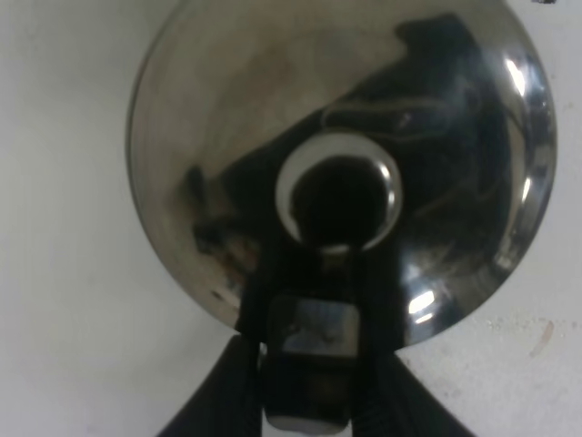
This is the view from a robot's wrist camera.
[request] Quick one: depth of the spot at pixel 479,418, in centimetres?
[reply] It's 20.3 cm away.
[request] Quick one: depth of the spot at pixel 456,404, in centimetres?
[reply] It's 20.3 cm away.
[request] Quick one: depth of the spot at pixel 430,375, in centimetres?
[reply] It's 20.3 cm away.
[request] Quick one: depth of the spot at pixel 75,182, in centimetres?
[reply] It's 19.1 cm away.
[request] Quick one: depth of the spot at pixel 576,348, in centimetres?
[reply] It's 19.5 cm away.
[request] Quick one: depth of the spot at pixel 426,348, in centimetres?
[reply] It's 20.1 cm away.
